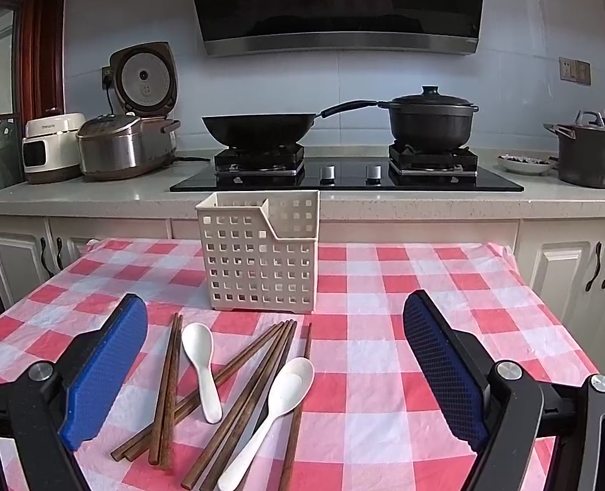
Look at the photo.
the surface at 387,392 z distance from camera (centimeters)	32
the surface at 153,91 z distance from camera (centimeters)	108
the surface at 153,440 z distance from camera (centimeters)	25
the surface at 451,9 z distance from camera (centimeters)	84
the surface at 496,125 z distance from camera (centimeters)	111
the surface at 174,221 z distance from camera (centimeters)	71
